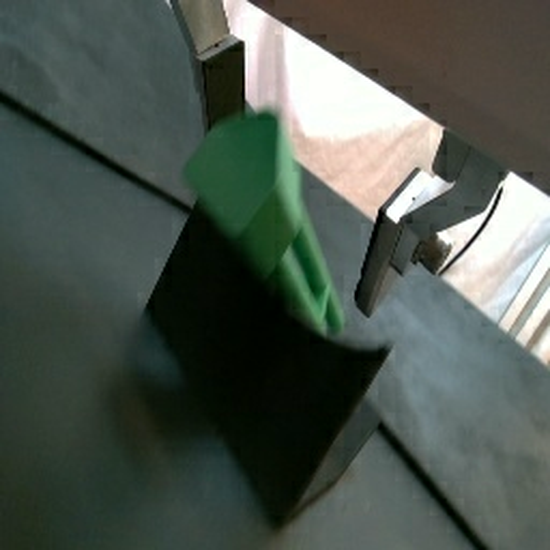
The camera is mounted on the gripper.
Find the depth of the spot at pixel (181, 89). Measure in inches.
It's roughly 18.1 inches from the lens.
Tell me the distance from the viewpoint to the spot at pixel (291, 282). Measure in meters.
Roughly 0.153 meters from the viewpoint.
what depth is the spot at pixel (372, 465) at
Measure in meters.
Maybe 0.263 meters.
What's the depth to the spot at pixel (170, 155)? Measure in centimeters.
I'd estimate 43.6 centimeters.
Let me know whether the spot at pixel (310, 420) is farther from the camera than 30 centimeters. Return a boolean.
false
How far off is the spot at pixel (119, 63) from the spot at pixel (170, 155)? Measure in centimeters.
Looks like 9.6 centimeters.
